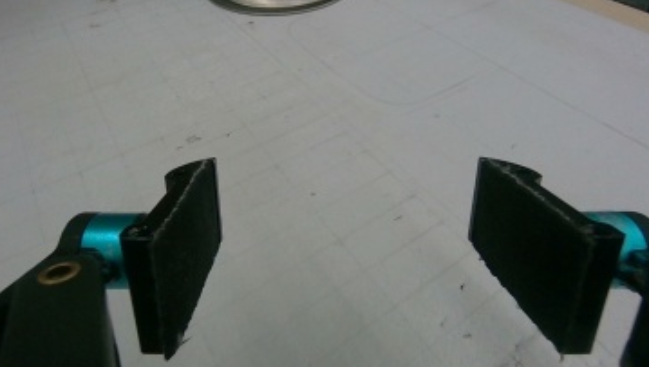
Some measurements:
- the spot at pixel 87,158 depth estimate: 22.1 cm
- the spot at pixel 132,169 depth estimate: 21.5 cm
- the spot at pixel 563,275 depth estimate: 7.4 cm
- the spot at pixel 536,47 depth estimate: 29.9 cm
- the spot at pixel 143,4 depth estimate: 35.2 cm
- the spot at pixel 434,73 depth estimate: 27.7 cm
